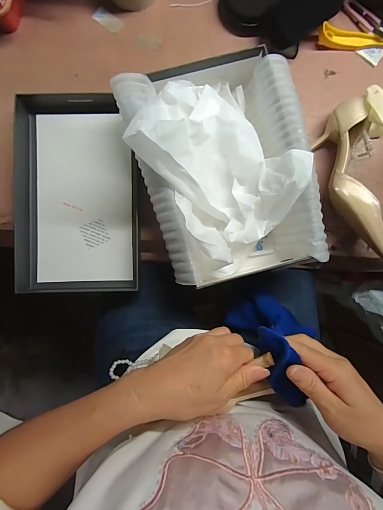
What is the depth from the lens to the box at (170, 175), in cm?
41.5
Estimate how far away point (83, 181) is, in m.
0.453
